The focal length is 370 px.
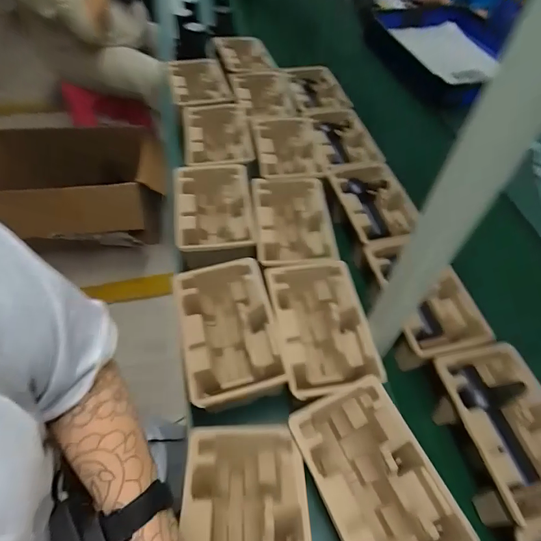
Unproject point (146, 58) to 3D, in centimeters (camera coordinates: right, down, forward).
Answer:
(-43.0, -73.7, 127.7)

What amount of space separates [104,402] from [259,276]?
1.087 ft

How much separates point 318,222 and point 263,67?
544 mm

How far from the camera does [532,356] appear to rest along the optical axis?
2.597ft

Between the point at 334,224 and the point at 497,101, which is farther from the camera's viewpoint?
the point at 334,224

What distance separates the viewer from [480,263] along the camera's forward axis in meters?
0.778

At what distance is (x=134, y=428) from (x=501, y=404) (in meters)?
0.529

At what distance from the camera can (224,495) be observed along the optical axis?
0.520 metres

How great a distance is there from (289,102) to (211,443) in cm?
83.2

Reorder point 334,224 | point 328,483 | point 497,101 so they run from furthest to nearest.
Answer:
point 334,224 → point 328,483 → point 497,101

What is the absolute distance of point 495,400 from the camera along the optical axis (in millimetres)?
562

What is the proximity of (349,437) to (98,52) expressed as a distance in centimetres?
141.1

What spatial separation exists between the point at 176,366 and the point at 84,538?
1.135 metres

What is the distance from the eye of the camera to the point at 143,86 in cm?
131.2

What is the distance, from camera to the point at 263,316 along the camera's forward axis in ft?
1.976

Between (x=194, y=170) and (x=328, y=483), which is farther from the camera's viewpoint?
(x=194, y=170)

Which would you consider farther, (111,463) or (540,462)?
(540,462)

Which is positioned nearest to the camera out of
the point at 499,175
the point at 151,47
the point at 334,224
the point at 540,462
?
the point at 499,175

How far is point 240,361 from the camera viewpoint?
660mm

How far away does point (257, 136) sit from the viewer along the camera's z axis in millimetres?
861

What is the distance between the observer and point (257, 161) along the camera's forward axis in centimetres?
81.8

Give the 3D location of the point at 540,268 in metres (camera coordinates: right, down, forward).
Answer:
(0.567, -0.004, 0.745)

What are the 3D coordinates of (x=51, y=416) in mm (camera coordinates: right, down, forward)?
(-183, 122, 319)
